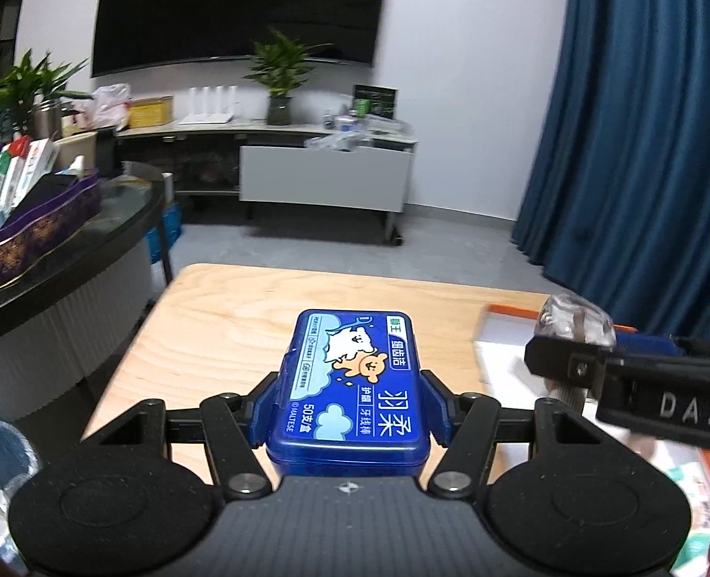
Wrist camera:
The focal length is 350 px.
I want to know how far the blue plastic floss box seen at (x=352, y=386) is from the camera. Report lengths in centimeters. Tell me briefly.

13 cm from the camera.

How far back from the lens is the wooden table seen at (x=222, y=326) in centimeters? Tell me briefly.

That's 34 cm.

From this vantage point, how far off is point (x=327, y=49) in centimeters? Tell me briefly.

Close to 124 cm.

Is point (x=420, y=102) more than 200 cm from where the picture was taken? Reply YES or NO.

NO

How far into the scene is point (x=280, y=353), counting from the camera in centimeters? Tell me briefly.

Looks like 32 cm.

